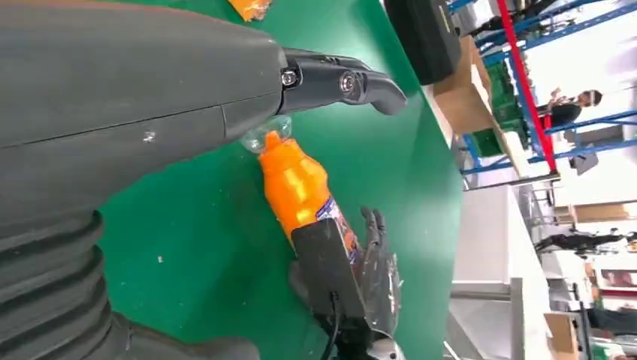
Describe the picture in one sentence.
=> A robot hand holds an orange bottle over a green surface, with a dark robot arm in the foreground and shelving and people in the background.
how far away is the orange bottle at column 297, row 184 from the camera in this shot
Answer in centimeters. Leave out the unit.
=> 34.0
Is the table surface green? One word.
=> Yes
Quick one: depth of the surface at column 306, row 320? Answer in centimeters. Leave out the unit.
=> 40.4
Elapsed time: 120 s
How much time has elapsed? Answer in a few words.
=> 120 seconds
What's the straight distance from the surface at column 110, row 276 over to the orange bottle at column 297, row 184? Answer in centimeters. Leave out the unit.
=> 18.0
